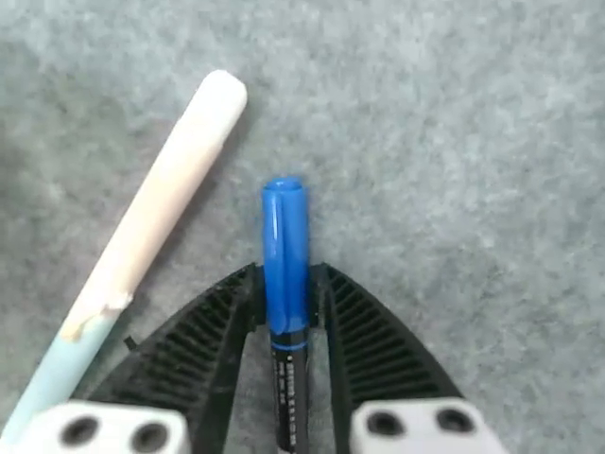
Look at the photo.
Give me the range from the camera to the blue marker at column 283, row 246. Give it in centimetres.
11 centimetres

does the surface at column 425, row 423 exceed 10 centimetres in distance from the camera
No

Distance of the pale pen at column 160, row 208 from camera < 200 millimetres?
Yes

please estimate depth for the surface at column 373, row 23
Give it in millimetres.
95 millimetres

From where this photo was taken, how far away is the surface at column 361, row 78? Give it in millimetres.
98 millimetres

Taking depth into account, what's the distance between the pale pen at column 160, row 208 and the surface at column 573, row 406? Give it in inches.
5 inches

